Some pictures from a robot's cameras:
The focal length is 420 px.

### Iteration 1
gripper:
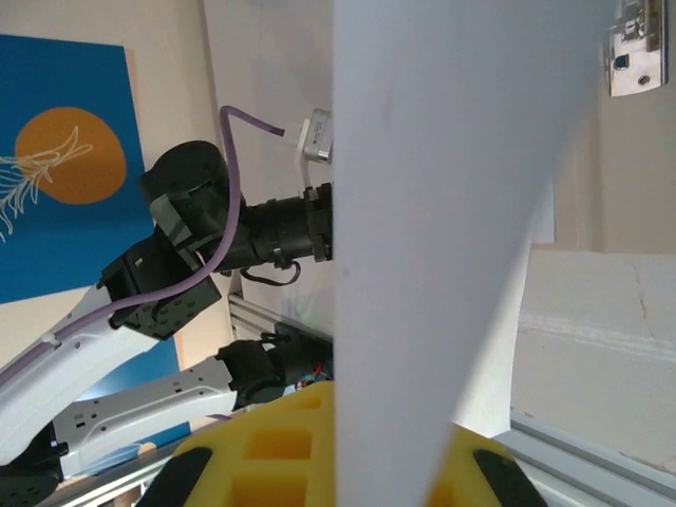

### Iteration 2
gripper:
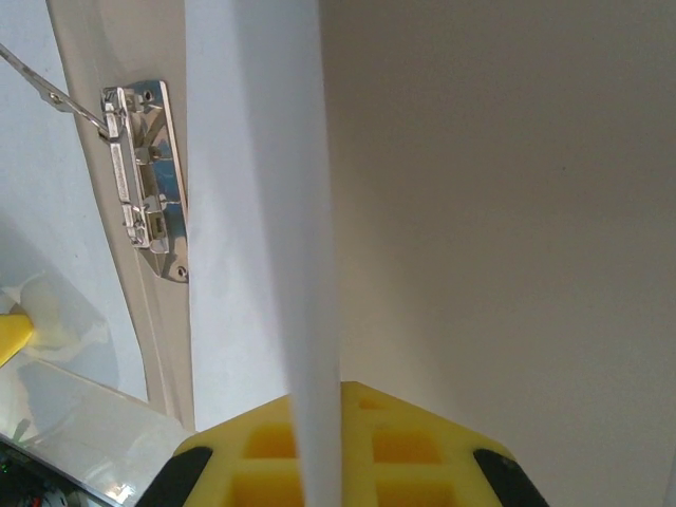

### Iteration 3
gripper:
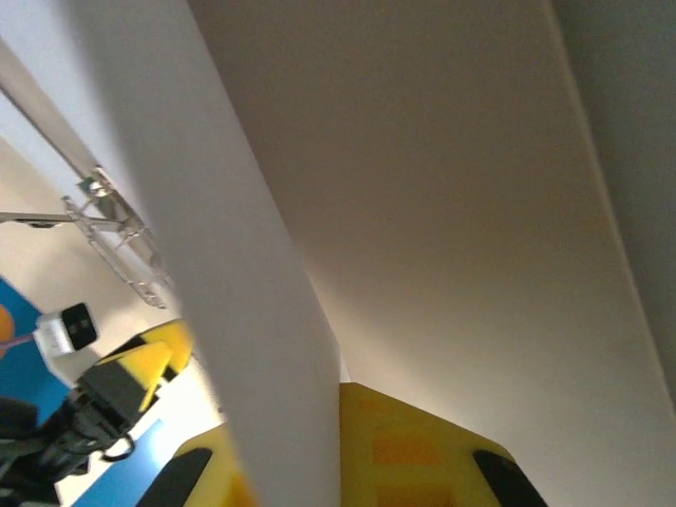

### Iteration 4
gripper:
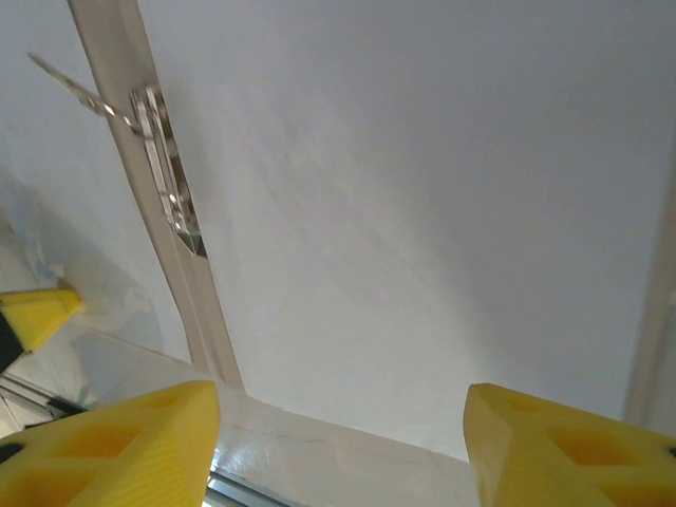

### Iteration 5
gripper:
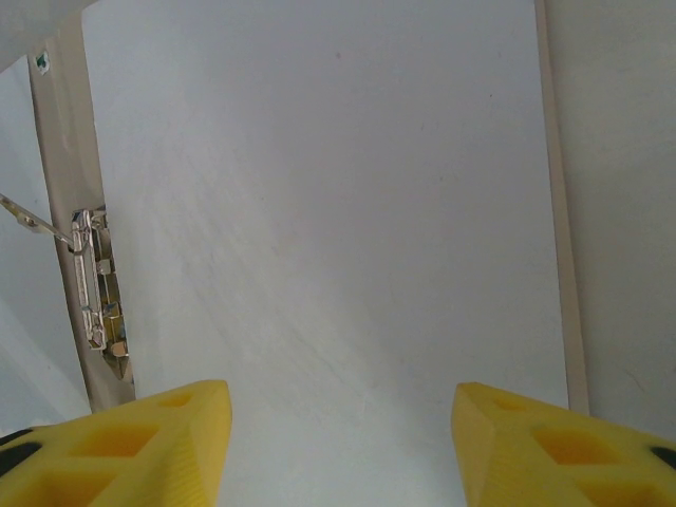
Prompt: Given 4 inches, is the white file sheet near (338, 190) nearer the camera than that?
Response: No

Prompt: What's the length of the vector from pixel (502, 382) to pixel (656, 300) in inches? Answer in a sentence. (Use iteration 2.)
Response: My estimate is 2.3 inches.

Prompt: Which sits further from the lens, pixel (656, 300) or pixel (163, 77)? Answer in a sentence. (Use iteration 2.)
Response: My answer is pixel (163, 77).

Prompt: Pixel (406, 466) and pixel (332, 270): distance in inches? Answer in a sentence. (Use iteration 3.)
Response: It's about 2.4 inches.

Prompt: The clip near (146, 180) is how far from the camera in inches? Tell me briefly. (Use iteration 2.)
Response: About 8.7 inches from the camera.

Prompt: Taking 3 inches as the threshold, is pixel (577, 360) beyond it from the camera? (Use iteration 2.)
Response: Yes

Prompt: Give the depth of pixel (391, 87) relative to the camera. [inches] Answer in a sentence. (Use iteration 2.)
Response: Pixel (391, 87) sits about 5.7 inches away.

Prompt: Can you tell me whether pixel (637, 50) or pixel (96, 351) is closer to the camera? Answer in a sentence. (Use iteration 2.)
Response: Pixel (637, 50) is closest.

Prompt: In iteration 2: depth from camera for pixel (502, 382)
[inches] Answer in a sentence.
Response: It's roughly 6.2 inches from the lens.

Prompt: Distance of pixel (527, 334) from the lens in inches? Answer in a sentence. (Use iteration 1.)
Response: I'd estimate 13.8 inches.

